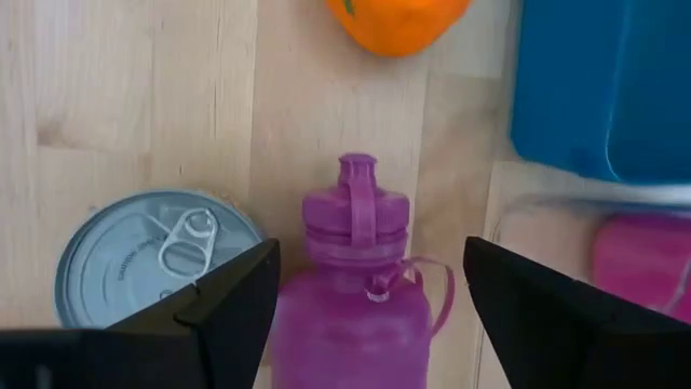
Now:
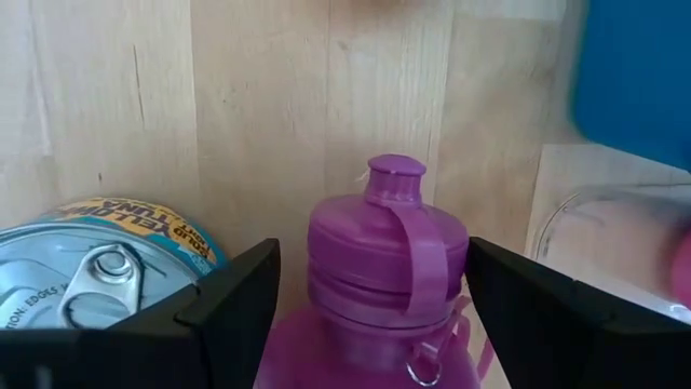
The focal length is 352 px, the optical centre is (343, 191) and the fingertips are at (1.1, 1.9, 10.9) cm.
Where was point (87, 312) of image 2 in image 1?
[178, 258]
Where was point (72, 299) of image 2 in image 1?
[169, 247]
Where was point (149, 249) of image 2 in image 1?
[226, 212]
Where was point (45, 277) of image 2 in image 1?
[153, 229]
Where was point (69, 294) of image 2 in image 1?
[167, 243]
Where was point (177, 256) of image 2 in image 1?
[244, 219]
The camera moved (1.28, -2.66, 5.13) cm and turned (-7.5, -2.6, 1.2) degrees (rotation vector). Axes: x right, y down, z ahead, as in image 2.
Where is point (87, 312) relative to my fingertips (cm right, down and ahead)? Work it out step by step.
Same point in image 1: (178, 258)
Lens distortion: small
Corrected for the turn = (178, 258) rotated by (7.5, 2.6, -1.2) degrees = (201, 213)
Disparity in x = 201 - 87 = 114 px
Pixels from centre = 201 - 343 = -142 px
Depth = (focal length × move right - pixels from centre × move ahead) / disparity = (352 × 1.28 - (-142) × 5.13) / 114 = (450.56 - (-728.46)) / 114 = 1179.02 / 114 = 10.3 cm
Right of the camera = (x - centre x) × depth / focal length = (87 - 343) × 10.3 / 352 = -7.5 cm
Down from the camera = (y - centre y) × depth / focal length = (312 - 191) × 10.3 / 352 = 3.5 cm
Offset = (right, down, depth) - fingertips = (-7.5, 3.5, 10.3) - (1.1, 1.9, 10.9) = (-8.6, 1.6, -0.6) cm
Would closing now pinch that exact spot? no
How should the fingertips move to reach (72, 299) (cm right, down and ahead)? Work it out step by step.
Same point in image 1: (169, 247)
Lens distortion: small
Corrected for the turn = (169, 247) rotated by (7.5, 2.6, -1.2) degrees = (191, 203)
Disparity in x = 191 - 72 = 119 px
Pixels from centre = 191 - 343 = -152 px
Depth = (focal length × move right - pixels from centre × move ahead) / disparity = (352 × 1.28 - (-152) × 5.13) / 119 = (450.56 - (-779.76)) / 119 = 1230.32 / 119 = 10.3 cm
Right of the camera = (x - centre x) × depth / focal length = (72 - 343) × 10.3 / 352 = -7.9 cm
Down from the camera = (y - centre y) × depth / focal length = (299 - 191) × 10.3 / 352 = 3.2 cm
Offset = (right, down, depth) - fingertips = (-7.9, 3.2, 10.3) - (1.1, 1.9, 10.9) = (-9.0, 1.3, -0.6) cm
Would closing now pinch that exact spot? no
